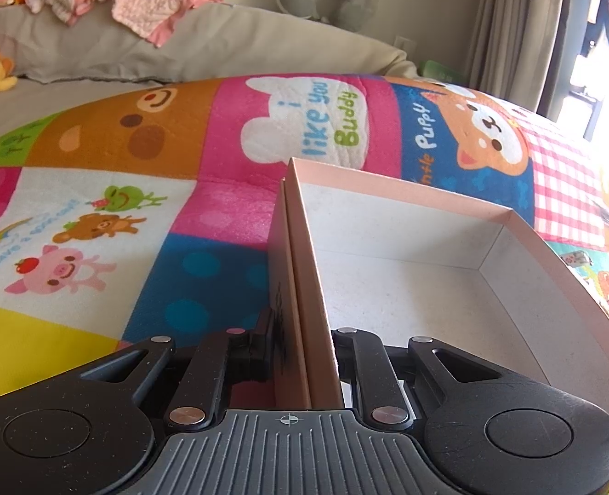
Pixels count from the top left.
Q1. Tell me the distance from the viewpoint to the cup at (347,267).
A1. not in the image

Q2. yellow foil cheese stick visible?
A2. no

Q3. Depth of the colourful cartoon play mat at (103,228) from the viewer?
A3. 21.8 cm

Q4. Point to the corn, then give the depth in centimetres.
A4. not in view

